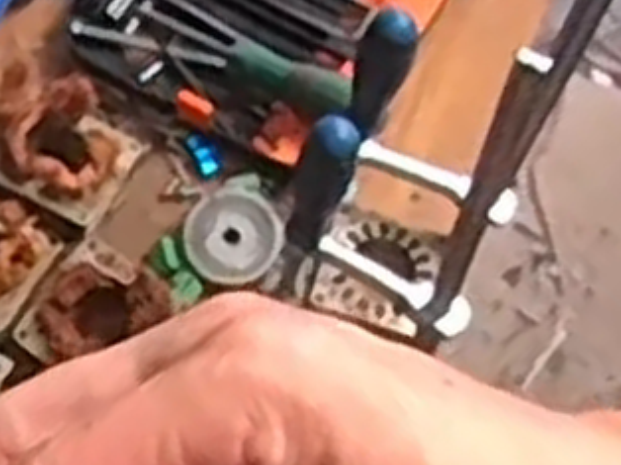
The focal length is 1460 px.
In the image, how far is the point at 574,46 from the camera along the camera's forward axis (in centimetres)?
72.3

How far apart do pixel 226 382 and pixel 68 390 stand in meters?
0.04

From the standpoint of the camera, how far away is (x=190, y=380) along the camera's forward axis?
23.4 cm

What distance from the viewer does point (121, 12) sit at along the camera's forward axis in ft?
3.27

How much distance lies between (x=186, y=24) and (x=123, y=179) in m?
0.13

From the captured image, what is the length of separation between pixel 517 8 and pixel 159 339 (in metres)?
0.83

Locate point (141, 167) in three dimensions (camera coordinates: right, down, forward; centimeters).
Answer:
(-11.3, -4.4, 97.3)

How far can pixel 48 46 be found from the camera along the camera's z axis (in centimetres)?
100.1

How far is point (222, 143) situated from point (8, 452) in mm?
720

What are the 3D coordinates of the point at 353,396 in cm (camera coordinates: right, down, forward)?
(0.7, 2.6, 23.7)

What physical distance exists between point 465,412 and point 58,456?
2.71 inches

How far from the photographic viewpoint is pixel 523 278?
1.77 m

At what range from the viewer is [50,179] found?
35.42 inches

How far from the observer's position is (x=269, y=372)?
9.24 inches

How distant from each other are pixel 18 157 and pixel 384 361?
68.5cm

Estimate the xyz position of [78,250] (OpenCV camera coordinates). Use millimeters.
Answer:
(-143, 11, 894)

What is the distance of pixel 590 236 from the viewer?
179.7 cm

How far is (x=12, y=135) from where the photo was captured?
91.8 cm
